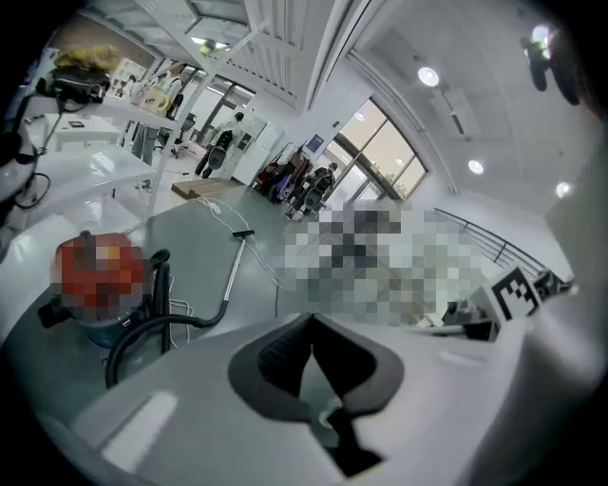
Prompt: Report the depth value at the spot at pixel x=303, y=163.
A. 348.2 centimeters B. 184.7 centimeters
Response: A

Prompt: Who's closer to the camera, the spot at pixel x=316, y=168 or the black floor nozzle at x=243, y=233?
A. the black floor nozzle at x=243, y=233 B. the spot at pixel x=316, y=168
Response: A

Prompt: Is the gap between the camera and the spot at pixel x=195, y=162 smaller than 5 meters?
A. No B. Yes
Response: B

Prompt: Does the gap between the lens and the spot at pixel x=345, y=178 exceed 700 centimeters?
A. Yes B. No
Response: B

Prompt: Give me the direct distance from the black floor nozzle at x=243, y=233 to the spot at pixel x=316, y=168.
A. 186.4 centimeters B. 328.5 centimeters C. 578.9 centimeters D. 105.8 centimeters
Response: B

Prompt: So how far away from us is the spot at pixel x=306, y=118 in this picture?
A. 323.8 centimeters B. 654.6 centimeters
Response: A

